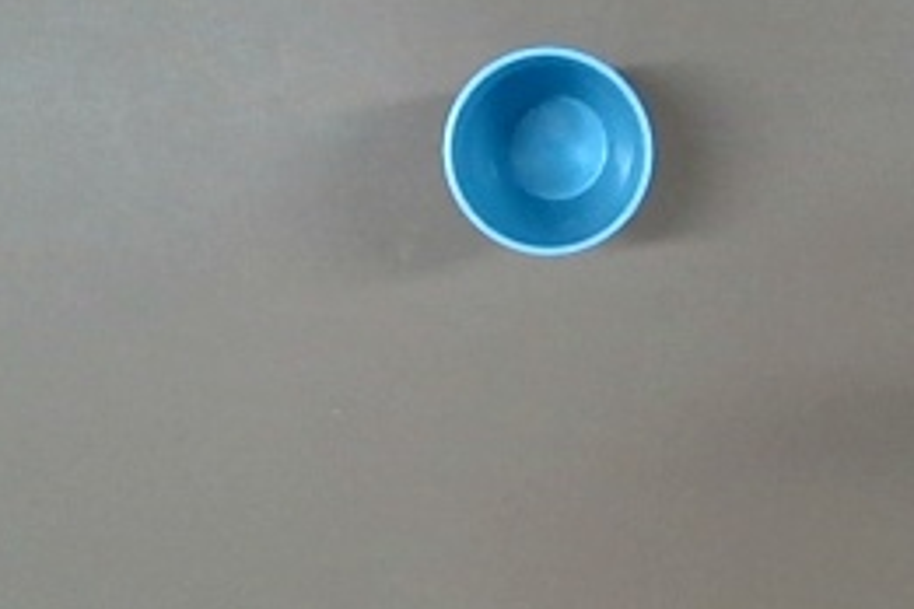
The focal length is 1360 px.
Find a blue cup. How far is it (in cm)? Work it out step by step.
Pixel: (548, 148)
Opposite edges: (446, 152), (653, 152)
Span in pixels = 653 - 446 = 207 px
Real span ≈ 8.5 cm
Depth = focal length * real span / span in pixels = 1360 * 8.5 / 207 = 55.8 cm
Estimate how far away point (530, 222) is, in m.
0.582
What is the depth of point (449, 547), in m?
0.631
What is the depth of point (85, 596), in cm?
63.2
